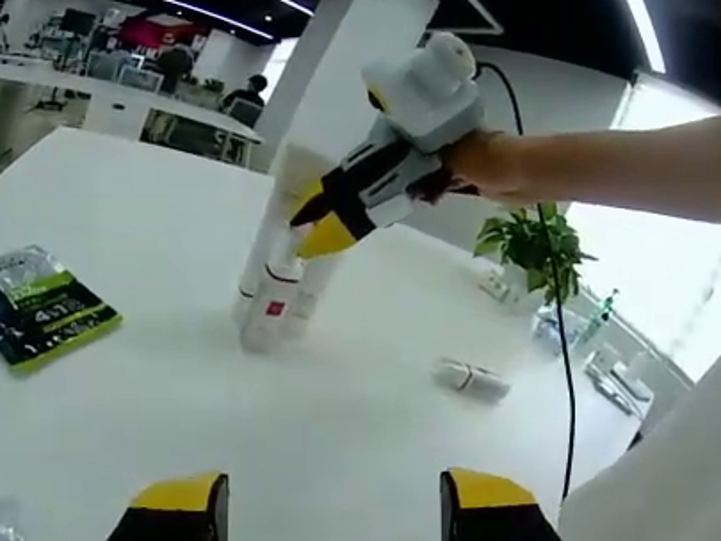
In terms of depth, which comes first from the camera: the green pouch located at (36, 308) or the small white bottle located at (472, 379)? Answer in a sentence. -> The green pouch is closer.
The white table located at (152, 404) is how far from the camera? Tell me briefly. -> 22.3cm or so.
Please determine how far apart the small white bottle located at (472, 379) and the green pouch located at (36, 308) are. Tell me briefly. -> Best guess: 49.3cm.
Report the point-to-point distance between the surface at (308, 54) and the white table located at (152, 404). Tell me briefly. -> approx 304.5cm
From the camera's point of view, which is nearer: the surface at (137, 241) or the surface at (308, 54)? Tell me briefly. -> The surface at (137, 241), I think.
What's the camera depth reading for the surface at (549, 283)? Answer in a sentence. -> The surface at (549, 283) sits about 103.4cm away.
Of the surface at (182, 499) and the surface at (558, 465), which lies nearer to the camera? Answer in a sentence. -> The surface at (182, 499) is the nearer one.
